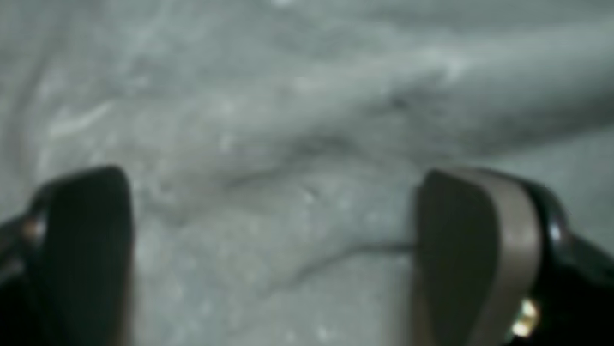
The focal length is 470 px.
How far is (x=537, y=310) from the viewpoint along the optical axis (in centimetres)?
7.2

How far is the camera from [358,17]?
105 mm

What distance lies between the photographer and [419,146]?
104 mm

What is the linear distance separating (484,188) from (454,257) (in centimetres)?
1.5

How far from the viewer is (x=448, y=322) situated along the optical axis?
83 millimetres

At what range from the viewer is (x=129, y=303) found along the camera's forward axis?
0.097 meters

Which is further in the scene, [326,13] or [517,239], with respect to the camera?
[326,13]

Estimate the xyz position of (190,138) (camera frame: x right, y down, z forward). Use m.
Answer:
(-0.025, -0.007, 0.100)

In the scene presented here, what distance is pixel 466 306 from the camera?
0.254 feet

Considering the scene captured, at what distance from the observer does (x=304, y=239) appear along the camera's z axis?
100mm

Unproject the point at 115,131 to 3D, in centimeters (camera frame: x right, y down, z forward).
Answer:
(-4.2, -0.9, 10.2)

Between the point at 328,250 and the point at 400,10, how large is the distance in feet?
0.175

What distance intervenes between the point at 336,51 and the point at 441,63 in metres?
0.022

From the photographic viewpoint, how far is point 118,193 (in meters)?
0.092

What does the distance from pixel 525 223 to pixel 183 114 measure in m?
0.070

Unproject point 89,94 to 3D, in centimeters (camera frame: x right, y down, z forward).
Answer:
(-4.9, -1.7, 10.4)

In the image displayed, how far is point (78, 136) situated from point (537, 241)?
9.2 centimetres

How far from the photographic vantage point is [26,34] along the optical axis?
0.103 m

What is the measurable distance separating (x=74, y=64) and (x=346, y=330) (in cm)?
8.4

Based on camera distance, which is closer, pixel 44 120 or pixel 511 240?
pixel 511 240

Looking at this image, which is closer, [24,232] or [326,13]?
[24,232]
